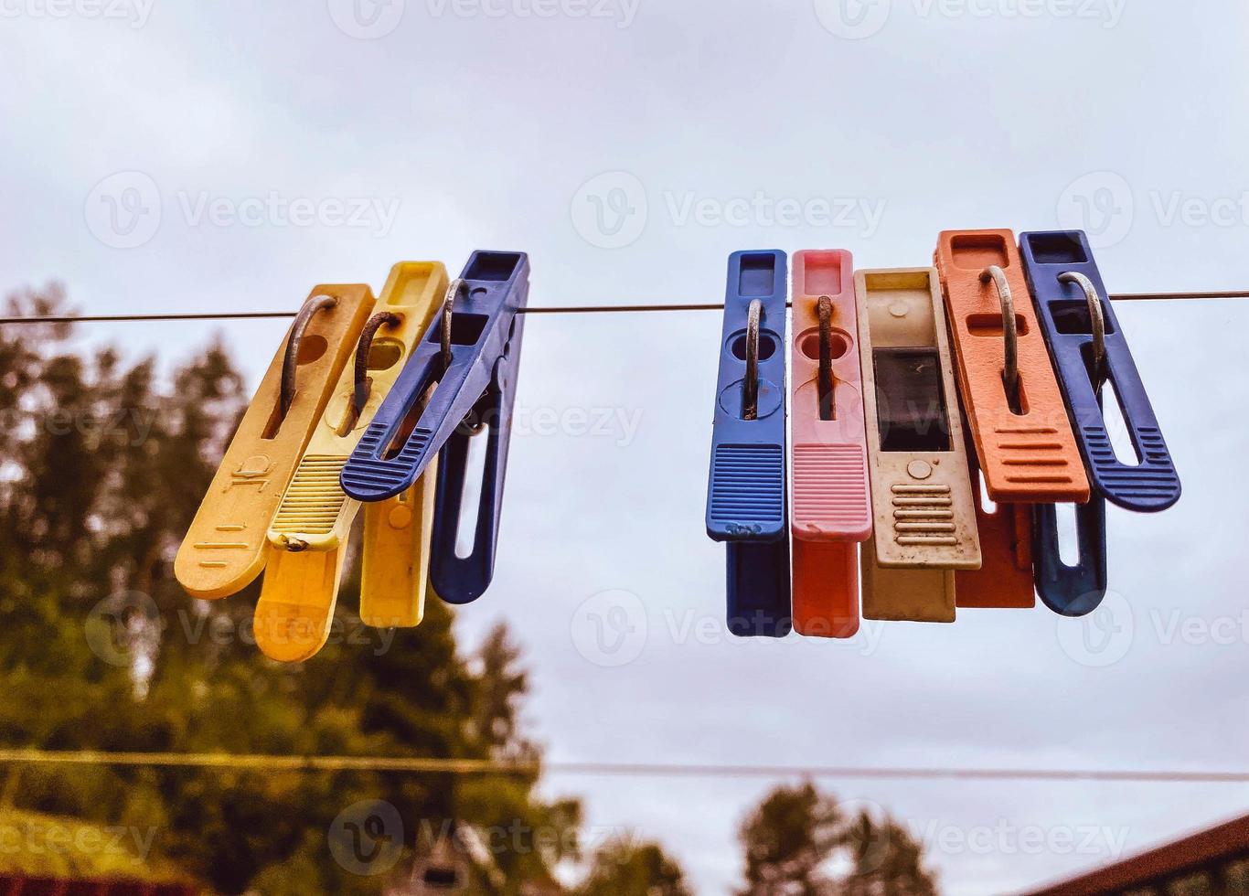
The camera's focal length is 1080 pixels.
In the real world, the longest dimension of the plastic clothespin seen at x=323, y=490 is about 0.079 m.
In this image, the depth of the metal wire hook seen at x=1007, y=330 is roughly 0.194 m.
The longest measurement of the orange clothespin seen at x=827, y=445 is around 0.070 m.
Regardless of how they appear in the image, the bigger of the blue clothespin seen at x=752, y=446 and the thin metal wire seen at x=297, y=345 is the blue clothespin.
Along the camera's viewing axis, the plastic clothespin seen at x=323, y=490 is 0.191 m out.
